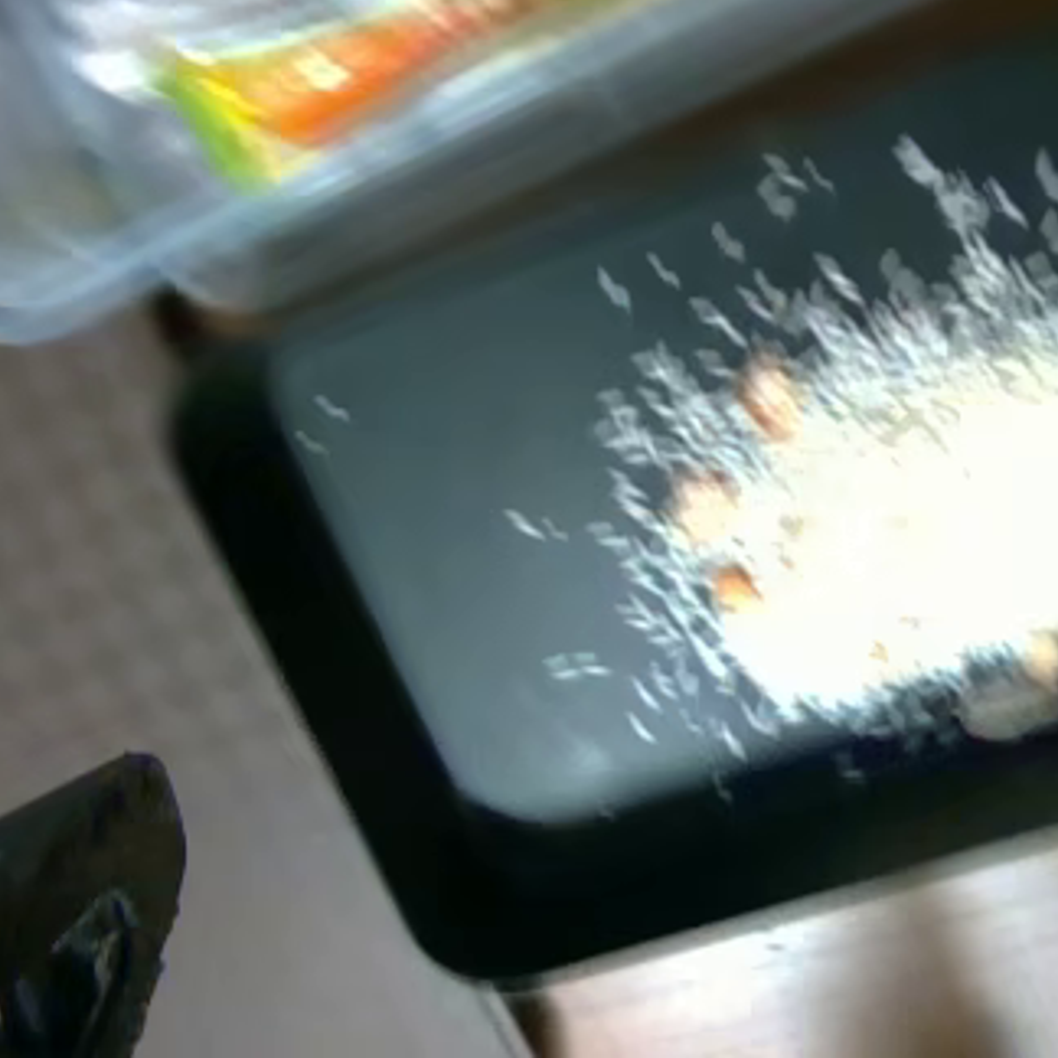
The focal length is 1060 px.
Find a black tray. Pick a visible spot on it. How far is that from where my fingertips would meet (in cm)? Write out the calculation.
Where the fingertips would meet: pixel (687, 854), depth ≈ 9.5 cm
Black tray: pixel (579, 831), depth ≈ 31.5 cm
Ahead = object depth − fingertip depth = 31.5 − 9.5 = 22.0 cm
Right of the fingertips ≈ -3.2 cm
Down from the fingertips ≈ 7.4 cm
Distance = √(ahead² + right² + down²) = √(22.0² + (-3.2)² + 7.4²) = 23.4 cm
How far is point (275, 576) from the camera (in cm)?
27.2
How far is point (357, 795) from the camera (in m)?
0.276
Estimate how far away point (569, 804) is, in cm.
31.3
